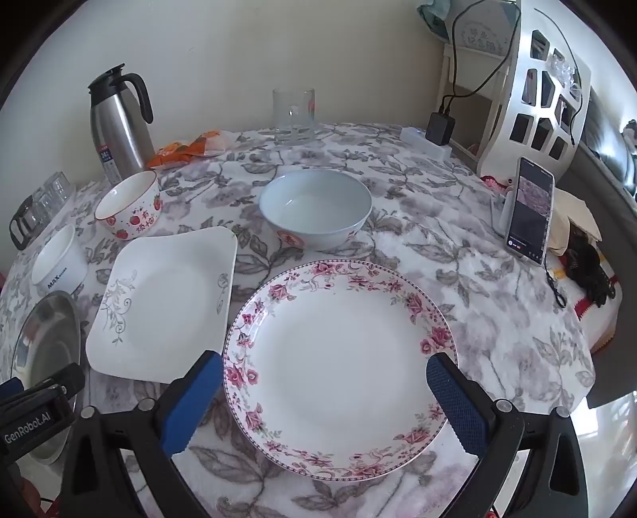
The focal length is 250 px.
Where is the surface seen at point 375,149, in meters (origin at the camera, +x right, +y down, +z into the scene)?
(0.103, -0.257, 0.423)

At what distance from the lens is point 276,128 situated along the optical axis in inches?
16.20

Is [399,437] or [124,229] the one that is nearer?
[399,437]

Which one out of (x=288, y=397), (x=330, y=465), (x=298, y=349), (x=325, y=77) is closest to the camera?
(x=330, y=465)

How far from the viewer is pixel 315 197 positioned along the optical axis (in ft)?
0.897

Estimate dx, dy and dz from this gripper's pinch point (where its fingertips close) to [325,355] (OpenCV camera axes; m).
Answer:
(0.001, 0.024, 0.064)

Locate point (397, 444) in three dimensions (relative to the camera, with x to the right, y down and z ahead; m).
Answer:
(0.054, 0.118, 0.143)

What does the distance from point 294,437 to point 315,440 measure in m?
0.016

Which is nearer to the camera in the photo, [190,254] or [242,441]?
[242,441]

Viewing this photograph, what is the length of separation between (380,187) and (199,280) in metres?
0.274

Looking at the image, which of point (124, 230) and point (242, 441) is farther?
point (124, 230)

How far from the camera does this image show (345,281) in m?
0.225

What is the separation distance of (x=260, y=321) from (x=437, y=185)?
0.348 metres

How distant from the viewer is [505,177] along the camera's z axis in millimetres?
393

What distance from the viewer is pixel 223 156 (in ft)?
1.280

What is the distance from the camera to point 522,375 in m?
0.177

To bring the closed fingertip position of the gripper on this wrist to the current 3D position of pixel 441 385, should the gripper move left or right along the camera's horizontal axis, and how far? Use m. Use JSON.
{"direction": "right", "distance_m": 0.048}

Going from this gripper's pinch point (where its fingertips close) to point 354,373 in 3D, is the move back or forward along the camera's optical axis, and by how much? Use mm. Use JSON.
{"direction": "forward", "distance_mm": 55}

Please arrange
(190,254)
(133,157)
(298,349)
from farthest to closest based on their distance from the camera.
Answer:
(133,157) → (190,254) → (298,349)

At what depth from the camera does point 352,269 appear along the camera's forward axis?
0.222 meters

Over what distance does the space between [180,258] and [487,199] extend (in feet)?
1.584

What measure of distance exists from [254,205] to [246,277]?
0.392 ft

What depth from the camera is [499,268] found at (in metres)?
0.255

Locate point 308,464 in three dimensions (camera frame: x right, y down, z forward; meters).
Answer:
(-0.010, 0.121, 0.129)

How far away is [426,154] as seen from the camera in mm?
432

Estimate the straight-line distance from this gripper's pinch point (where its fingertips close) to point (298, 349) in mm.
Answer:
73

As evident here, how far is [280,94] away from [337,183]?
0.252m
